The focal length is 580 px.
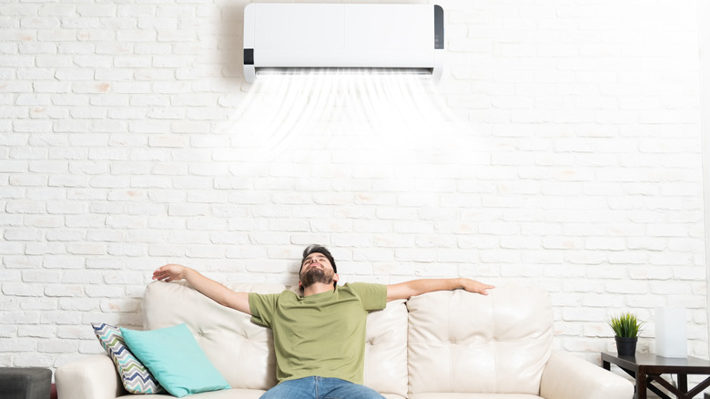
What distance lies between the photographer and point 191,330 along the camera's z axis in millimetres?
2705

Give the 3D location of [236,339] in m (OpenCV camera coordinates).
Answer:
(-0.55, 0.65, 2.71)

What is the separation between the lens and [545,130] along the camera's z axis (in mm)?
3066

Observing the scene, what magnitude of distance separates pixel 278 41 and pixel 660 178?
2078mm

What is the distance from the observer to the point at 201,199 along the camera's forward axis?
3.07 m

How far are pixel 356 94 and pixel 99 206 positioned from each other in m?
1.47

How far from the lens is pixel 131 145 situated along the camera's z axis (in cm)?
310

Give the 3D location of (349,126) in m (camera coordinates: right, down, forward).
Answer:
(-0.03, -0.39, 3.09)

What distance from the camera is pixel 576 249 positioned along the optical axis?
119 inches

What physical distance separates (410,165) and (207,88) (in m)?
1.16

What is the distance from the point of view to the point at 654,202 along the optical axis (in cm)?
302

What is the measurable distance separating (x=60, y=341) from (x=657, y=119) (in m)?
3.30

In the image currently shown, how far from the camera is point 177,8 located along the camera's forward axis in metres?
3.16

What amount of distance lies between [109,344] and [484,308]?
1.65 m

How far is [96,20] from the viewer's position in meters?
3.16

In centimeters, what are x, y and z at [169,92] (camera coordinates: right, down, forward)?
(-99, -57, 312)

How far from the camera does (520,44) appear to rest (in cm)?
311

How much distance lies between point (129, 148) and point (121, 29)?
65 cm
